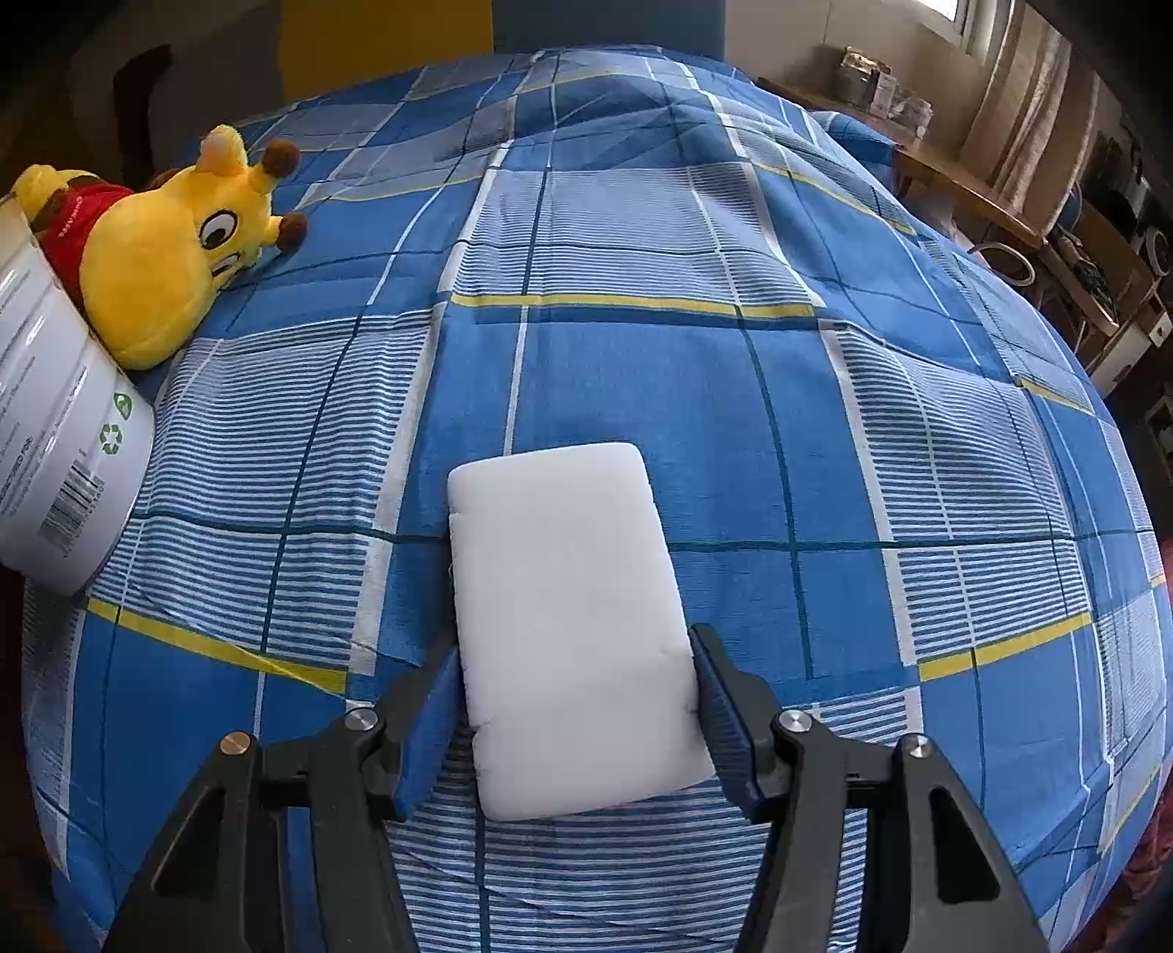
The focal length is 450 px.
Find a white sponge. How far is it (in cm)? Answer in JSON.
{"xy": [565, 609], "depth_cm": 10.6}
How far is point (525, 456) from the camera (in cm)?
12.5
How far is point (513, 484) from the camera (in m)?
0.120
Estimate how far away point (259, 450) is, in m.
0.146
